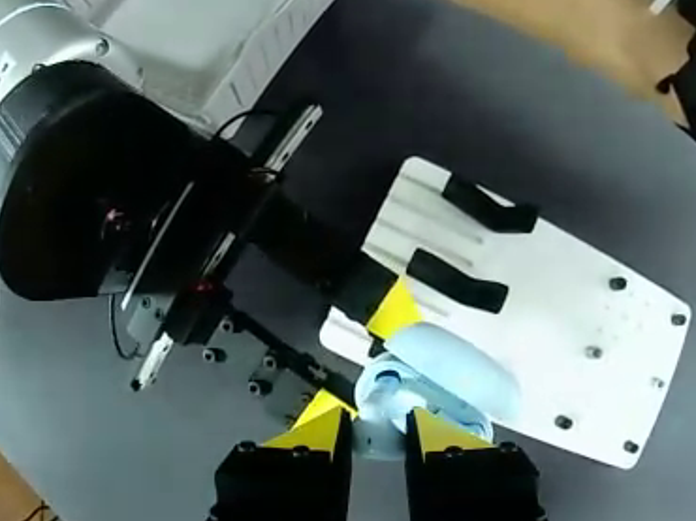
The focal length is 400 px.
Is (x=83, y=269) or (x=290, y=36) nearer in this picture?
(x=83, y=269)

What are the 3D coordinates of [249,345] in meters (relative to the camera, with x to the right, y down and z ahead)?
(-0.036, 0.030, 0.139)

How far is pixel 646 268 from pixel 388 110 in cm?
26.6

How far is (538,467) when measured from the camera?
0.263 meters

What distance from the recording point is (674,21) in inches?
44.01

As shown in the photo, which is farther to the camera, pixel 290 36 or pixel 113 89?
pixel 290 36

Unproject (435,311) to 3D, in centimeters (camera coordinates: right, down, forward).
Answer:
(6.2, 3.7, 28.0)

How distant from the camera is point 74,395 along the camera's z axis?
296 mm

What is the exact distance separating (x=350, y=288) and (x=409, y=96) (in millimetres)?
245

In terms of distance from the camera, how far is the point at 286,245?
0.441 feet

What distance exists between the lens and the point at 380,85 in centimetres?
31.9

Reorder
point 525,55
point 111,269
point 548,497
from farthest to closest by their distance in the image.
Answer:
point 525,55
point 548,497
point 111,269

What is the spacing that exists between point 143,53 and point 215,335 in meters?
0.365

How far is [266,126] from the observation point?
0.320m

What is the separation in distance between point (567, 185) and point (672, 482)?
1.036 ft

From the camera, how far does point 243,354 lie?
13.8 cm

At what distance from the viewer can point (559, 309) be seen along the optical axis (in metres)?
0.274

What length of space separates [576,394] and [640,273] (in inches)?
4.85

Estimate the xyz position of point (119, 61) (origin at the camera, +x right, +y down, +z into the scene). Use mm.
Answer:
(-115, -97, 155)

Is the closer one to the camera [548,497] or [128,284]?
[128,284]

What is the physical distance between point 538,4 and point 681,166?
128.2 cm

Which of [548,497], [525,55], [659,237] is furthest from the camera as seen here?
[525,55]

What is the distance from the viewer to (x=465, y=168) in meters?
0.304
